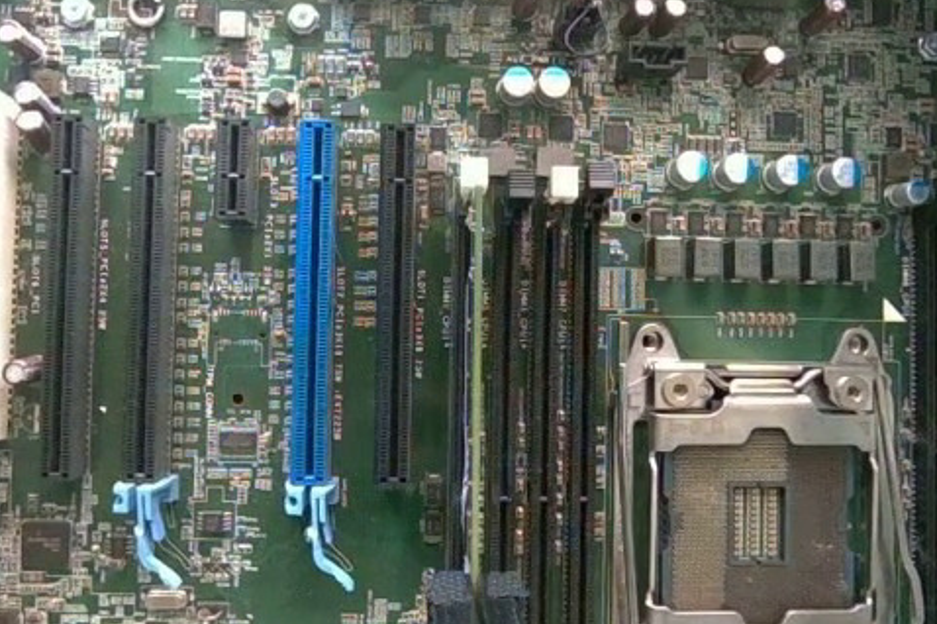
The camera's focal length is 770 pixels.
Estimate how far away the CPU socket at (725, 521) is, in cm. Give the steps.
Physical size ≈ 7.7 cm
Opposite edges: (615, 520), (903, 523)
Apparent size = √((903 − 615)² + (523 − 520)²) = 288 px
Distance = focal length × physical size ÷ apparent size = 770 × 7.7 ÷ 288 = 20.6 cm
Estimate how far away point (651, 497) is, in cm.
19.9
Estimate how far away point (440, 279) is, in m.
0.20
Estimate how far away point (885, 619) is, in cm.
20.1
